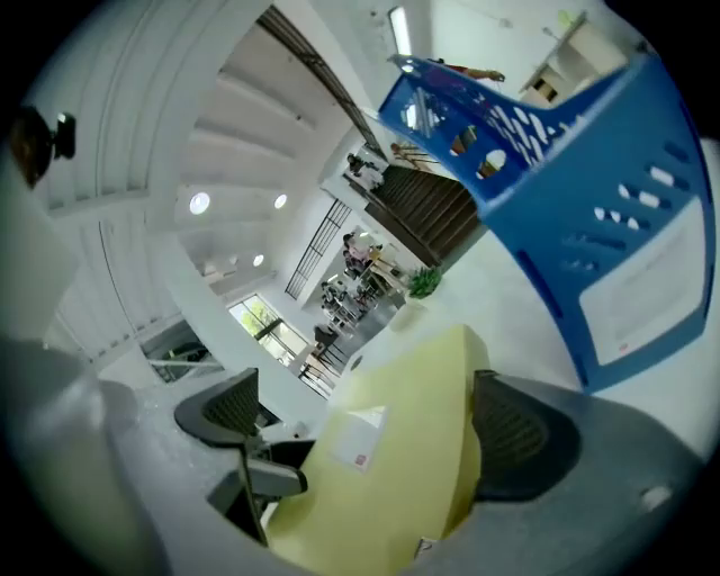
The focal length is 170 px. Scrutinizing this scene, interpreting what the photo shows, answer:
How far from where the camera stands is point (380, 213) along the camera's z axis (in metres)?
2.218

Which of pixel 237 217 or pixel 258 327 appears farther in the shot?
pixel 258 327

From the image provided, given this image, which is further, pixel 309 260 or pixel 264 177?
pixel 309 260

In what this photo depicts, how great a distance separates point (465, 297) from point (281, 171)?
27.438 feet

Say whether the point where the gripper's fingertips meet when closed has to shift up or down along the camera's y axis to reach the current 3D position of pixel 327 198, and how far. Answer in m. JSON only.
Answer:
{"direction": "up", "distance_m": 3.855}

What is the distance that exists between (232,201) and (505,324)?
7.388 meters

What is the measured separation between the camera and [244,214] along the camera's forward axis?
5687 millimetres

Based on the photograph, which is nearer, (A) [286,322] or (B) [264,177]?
(B) [264,177]

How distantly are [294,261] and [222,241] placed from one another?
3382 mm

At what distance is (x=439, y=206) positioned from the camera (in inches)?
100.25

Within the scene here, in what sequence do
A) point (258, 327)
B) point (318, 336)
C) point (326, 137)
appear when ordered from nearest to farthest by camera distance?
point (318, 336) → point (326, 137) → point (258, 327)

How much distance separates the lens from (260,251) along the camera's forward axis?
787.6 centimetres

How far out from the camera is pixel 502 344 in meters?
0.131

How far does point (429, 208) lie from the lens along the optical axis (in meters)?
2.757

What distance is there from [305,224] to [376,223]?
593.3cm

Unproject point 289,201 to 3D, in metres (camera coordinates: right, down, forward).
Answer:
(-3.239, -3.962, 6.765)

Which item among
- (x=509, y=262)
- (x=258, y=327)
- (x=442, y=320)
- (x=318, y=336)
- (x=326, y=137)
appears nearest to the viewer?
(x=509, y=262)

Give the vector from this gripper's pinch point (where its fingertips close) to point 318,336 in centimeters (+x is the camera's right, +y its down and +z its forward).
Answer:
(-86.3, 89.1, 319.6)

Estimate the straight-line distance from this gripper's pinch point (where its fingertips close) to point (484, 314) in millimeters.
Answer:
178

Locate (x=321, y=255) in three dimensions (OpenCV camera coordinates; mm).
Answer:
(-1865, -1569, 7541)

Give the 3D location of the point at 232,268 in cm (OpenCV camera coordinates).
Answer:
(-492.2, -83.5, 550.4)

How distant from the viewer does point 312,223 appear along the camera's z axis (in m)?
7.023

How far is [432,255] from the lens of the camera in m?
2.204

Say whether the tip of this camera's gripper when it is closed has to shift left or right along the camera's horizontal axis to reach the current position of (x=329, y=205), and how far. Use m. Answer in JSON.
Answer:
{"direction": "left", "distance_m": 1.365}

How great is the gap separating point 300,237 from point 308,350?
573.5 centimetres

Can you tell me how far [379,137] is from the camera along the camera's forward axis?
3182 mm

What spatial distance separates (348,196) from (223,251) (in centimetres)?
670.8
